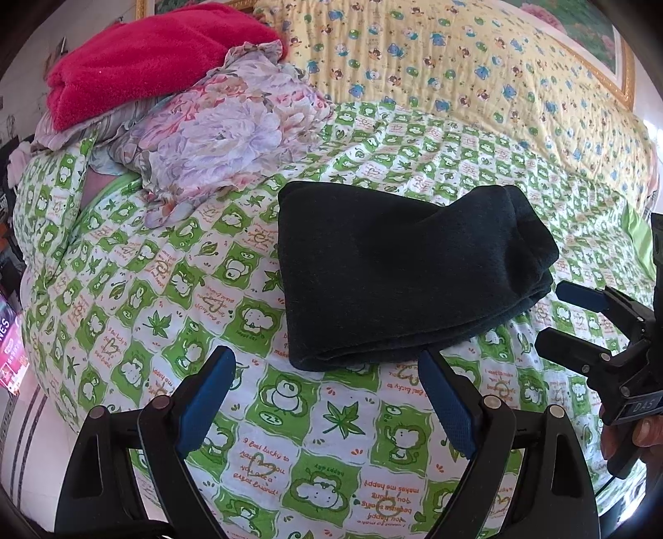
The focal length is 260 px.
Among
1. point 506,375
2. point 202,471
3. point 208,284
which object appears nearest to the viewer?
point 202,471

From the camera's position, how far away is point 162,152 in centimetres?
27.6

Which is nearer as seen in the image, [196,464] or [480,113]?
[196,464]

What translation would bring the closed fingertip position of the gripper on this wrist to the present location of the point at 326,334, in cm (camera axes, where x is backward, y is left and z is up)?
(-0.4, 0.0, 0.5)

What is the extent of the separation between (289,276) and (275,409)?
8.6cm

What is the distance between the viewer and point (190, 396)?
0.235ft

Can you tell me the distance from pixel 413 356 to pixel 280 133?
16.03 inches

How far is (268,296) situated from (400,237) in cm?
11.5

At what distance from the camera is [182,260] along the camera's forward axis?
0.218 meters

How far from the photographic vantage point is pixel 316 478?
117 mm

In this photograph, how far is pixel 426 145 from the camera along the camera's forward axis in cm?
41.4

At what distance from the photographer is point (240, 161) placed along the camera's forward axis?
1.103 ft

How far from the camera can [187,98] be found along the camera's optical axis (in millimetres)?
297

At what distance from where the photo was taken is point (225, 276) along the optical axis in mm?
217

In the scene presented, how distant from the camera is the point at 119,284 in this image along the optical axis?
194 millimetres

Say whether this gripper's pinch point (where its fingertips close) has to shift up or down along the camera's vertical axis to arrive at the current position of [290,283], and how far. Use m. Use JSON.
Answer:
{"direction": "up", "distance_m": 0.031}

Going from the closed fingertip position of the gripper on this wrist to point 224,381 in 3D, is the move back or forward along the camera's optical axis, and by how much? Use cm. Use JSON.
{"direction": "back", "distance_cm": 3.4}

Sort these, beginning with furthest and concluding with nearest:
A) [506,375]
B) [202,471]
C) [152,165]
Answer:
[152,165]
[506,375]
[202,471]

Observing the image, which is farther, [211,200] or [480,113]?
[480,113]

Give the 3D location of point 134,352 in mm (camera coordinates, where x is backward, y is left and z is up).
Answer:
(-154, 152, -58)

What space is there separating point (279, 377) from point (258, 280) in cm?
9.1

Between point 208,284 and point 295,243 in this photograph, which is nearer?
point 295,243

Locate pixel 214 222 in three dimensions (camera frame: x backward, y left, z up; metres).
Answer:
(-0.260, 0.124, 0.062)

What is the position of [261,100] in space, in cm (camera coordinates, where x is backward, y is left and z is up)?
(-35.8, 11.4, 31.2)

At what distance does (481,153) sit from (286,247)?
1.540 ft

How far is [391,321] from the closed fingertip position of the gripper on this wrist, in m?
0.040

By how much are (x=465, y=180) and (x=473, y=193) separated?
0.711 feet
